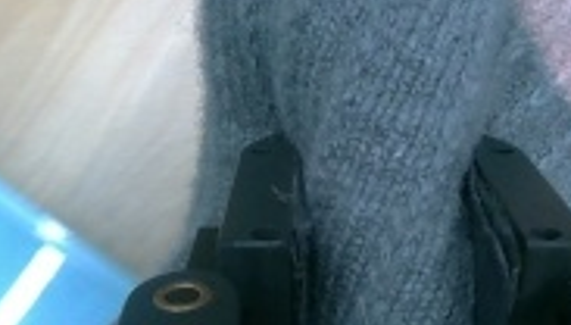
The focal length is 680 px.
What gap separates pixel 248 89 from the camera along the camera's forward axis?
4.94 inches

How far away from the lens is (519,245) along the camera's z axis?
0.080 meters

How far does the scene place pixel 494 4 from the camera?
0.107 meters

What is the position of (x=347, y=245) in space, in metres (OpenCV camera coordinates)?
(0.009, 0.012, 0.096)

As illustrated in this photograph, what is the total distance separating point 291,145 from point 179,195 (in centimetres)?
15.7

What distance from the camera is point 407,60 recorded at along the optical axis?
0.330 ft

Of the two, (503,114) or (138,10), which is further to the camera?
(138,10)

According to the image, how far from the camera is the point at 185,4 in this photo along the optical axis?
0.943 ft

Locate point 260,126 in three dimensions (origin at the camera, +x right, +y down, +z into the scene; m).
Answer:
(-0.004, -0.007, 0.130)

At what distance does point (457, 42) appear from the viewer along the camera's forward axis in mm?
102

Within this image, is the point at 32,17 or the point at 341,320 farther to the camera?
the point at 32,17

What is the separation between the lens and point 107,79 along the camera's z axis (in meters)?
0.280

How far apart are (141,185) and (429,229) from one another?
0.608ft

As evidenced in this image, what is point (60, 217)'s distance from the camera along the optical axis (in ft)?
0.865

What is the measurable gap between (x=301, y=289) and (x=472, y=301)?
2.7cm

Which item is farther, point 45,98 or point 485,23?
point 45,98

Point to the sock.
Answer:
(379, 142)
